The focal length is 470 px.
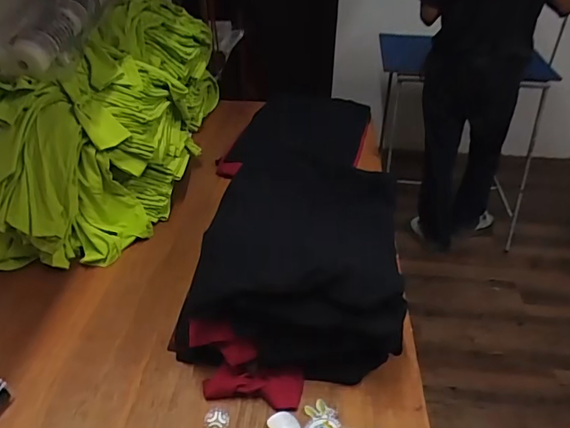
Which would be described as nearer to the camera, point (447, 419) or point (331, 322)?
point (331, 322)

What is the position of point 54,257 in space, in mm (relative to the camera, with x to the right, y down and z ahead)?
(-478, 90, 968)

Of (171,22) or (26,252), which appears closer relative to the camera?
(26,252)

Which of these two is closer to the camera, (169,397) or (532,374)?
(169,397)

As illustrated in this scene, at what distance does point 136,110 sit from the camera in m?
1.010

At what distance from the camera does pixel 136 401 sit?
75.1 cm

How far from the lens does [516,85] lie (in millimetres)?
2040

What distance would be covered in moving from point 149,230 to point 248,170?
0.993ft

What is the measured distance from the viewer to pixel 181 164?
1.201 metres

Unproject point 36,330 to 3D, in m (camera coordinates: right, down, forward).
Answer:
(-0.479, 0.224, 0.899)

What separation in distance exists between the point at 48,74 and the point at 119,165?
0.231 metres

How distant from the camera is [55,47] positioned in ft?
3.234

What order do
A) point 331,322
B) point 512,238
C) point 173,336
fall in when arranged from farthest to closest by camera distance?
point 512,238 → point 173,336 → point 331,322

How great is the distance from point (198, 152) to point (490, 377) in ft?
4.369

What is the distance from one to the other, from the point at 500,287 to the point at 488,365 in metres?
0.454

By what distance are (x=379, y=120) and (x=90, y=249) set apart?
162.8 centimetres

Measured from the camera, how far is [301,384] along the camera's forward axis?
0.786m

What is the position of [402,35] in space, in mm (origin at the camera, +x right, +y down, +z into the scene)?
(621, -944, 2535)

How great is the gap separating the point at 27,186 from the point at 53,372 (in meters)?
0.369

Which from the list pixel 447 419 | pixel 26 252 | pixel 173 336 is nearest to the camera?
pixel 173 336

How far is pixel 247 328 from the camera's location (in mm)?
725

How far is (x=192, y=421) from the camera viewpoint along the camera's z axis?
74.3 centimetres

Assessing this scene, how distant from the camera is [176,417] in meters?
0.745
